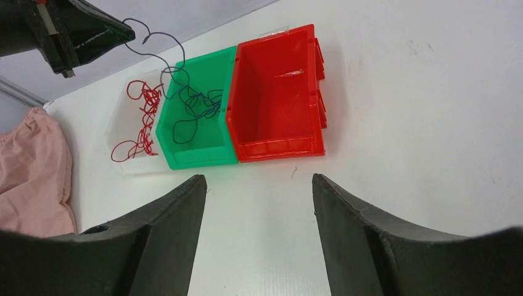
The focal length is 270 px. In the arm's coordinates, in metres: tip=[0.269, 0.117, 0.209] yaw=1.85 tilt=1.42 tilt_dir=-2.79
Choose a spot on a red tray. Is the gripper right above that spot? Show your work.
Red tray: at (277, 119)
Going straight down, the gripper lands at: (330, 241)
Error right in the picture ≈ -0.057 m
Error up in the picture ≈ 0.185 m
Picture right, in the arm's axes = (cos(yaw), sin(yaw)) = (cos(1.85), sin(1.85)) = (-0.276, 0.961)
Picture up, in the arm's axes = (-sin(yaw), cos(yaw)) = (-0.961, -0.276)
Move = error right × picture right + error up × picture up = -0.057 × (-0.276, 0.961) + 0.185 × (-0.961, -0.276) = (-0.162, -0.106) m
Goal = tip + move = (0.269, 0.117) + (-0.162, -0.106) = (0.107, 0.011) m
Length of the move = √((-0.162)² + (-0.106)²) = 0.194 m
Lined up (within 0.02 m)? 0.194 ≥ 0.02, so no
